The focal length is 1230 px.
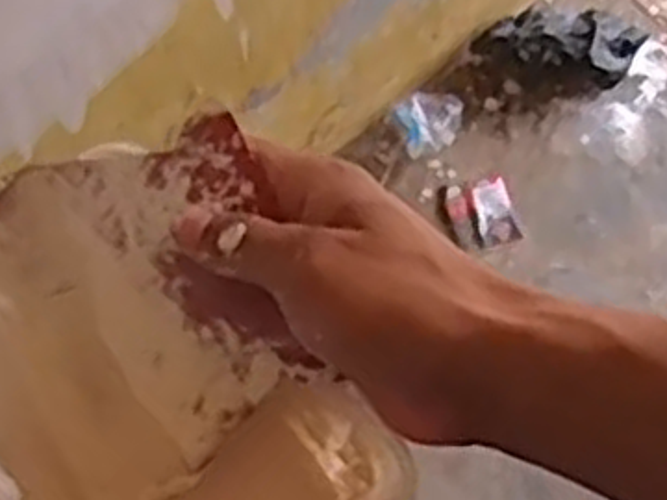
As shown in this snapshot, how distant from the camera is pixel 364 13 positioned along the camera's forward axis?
128.5 centimetres

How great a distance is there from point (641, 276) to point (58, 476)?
1181mm

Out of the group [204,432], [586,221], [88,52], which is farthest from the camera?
[586,221]

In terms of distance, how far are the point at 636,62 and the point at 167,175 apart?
129.1cm

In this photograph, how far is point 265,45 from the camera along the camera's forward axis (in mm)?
1177

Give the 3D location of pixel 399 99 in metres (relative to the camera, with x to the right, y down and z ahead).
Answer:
(0.083, -0.192, 1.564)

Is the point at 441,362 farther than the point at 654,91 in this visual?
No

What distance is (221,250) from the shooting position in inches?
16.00

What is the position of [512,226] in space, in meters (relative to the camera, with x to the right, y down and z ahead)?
(0.219, -0.029, 1.517)

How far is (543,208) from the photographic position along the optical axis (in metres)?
1.522

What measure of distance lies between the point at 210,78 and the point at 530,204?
0.527 m

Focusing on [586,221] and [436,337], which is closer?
[436,337]

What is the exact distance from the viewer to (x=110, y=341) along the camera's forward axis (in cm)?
43.0

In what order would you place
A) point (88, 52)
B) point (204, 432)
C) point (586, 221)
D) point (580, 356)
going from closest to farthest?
point (580, 356) < point (204, 432) < point (88, 52) < point (586, 221)

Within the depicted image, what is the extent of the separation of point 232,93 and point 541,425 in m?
0.855

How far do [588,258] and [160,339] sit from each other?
1151mm

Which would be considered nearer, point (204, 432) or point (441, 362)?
point (441, 362)

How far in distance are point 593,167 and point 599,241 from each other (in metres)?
0.105

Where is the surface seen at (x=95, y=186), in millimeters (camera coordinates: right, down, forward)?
(-83, -22, 425)

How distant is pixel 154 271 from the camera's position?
1.407 feet

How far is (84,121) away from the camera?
3.426 feet

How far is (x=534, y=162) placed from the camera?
155.1 cm

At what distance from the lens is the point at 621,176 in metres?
1.564
